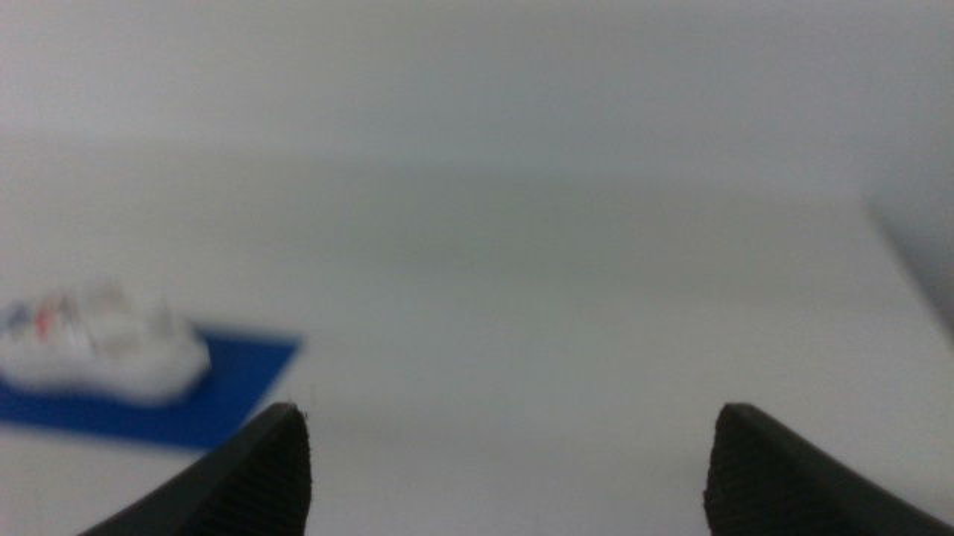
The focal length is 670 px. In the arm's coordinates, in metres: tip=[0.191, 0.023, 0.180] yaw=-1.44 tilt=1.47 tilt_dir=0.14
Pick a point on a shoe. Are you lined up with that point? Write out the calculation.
Shoe: at (97, 355)
Spot straight below the gripper: below the picture
Gap right in the picture ≈ -0.216 m
Gap up in the picture ≈ 0.211 m
Picture right, in the arm's axes = (cos(yaw), sin(yaw)) = (cos(-1.44), sin(-1.44)) = (0.130, -0.991)
Picture up, in the arm's axes = (-sin(yaw), cos(yaw)) = (0.991, 0.130)
Move = gap right × picture right + gap up × picture up = -0.216 × (0.130, -0.991) + 0.211 × (0.991, 0.130) = (0.181, 0.241) m
Target = tip + move = (0.191, 0.023) + (0.181, 0.241) = (0.372, 0.264) m
Distance to move = √(0.181² + 0.241²) = 0.301 m
Lined up (within 0.02 m)? 0.301 ≥ 0.02, so no
